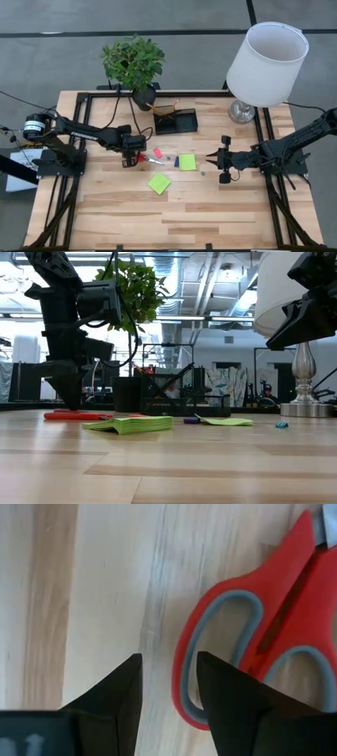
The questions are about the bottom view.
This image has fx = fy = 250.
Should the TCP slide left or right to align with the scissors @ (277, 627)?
Right
